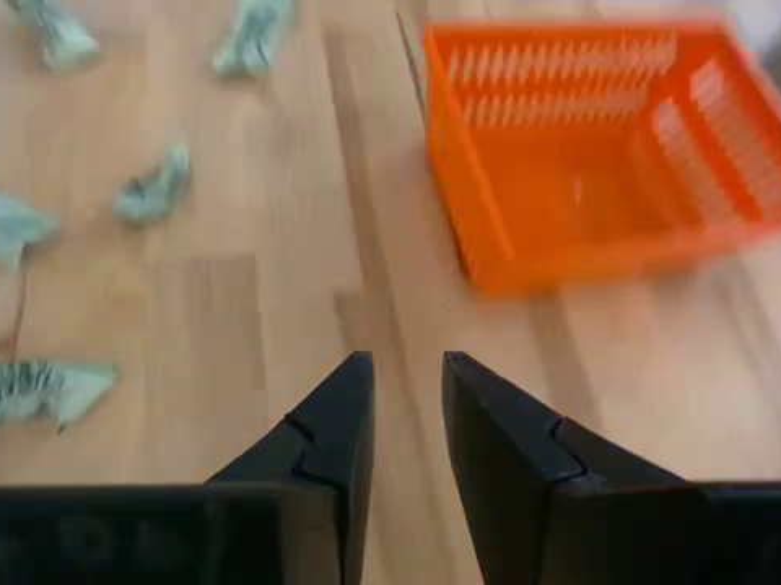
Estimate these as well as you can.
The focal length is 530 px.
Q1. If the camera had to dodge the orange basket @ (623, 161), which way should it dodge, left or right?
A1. Left.

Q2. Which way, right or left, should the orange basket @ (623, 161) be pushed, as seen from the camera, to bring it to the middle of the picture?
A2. Left.

